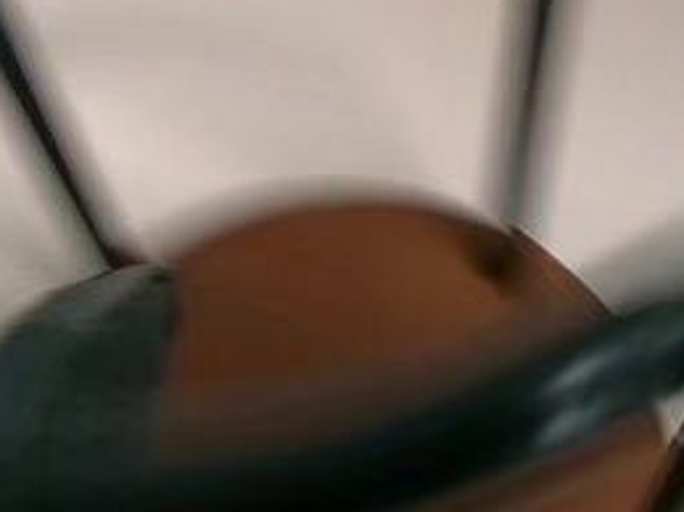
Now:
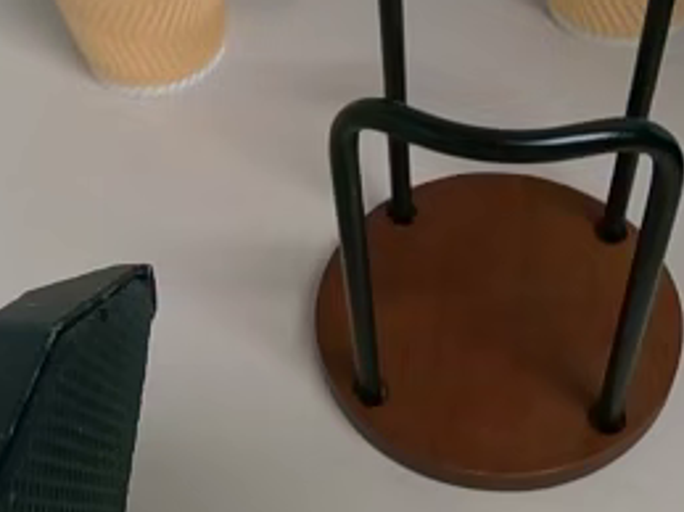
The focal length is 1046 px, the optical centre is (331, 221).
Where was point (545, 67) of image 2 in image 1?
[416, 2]
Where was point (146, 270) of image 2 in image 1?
on the gripper
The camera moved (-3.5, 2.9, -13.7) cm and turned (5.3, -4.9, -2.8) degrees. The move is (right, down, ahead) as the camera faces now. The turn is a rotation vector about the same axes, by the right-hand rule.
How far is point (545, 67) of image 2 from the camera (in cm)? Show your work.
Same point in image 1: (416, 2)
Lens distortion: small
Without the rotation = (416, 2) rotated by (-5.3, 4.9, 2.8) degrees = (513, 106)
Disparity in y = 106 - 67 = 39 px
Pixels from centre = 106 - 221 = -115 px
Depth = (focal length × move down - pixels from centre × move ahead) / disparity = (1046 × 2.9 - (-115) × (-13.7)) / 39 = (3033.4 - 1575.5) / 39 = 1457.9 / 39 = 37.4 cm
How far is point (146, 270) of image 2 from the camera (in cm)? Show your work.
Same point in image 1: it moves with the camera, so can't triangulate
Estimated depth ≈ 10.5 cm
